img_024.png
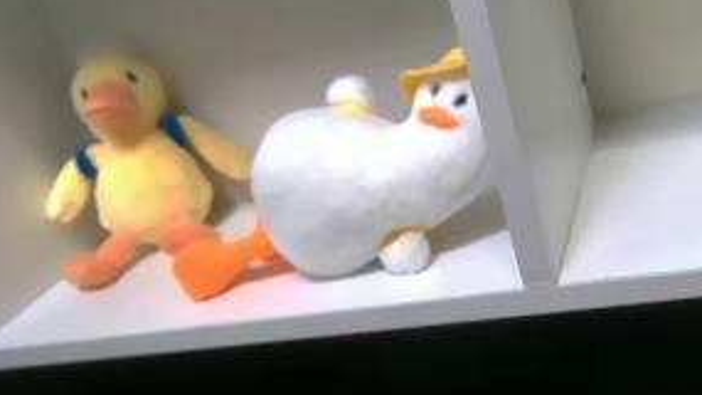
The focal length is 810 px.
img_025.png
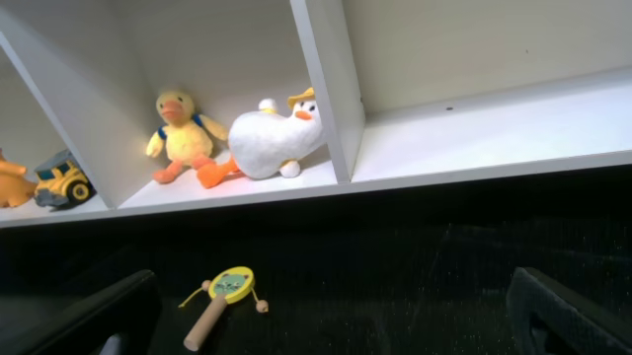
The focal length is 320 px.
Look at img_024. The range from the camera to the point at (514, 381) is 41 cm.
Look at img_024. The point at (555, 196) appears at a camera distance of 34 cm.
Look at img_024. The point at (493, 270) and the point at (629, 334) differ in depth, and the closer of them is the point at (493, 270).
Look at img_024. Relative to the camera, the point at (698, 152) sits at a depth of 38 cm.
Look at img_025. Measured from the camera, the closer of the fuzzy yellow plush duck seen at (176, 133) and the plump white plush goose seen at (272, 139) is the plump white plush goose.
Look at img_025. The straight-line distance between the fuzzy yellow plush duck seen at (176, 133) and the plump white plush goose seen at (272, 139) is 19 cm.
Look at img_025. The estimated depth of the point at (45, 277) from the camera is 50 cm.
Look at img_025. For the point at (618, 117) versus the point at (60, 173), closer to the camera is the point at (618, 117).
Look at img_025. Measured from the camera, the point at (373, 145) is 38 cm away.
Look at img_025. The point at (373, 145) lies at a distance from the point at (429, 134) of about 6 cm.
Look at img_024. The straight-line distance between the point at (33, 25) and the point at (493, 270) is 34 cm.
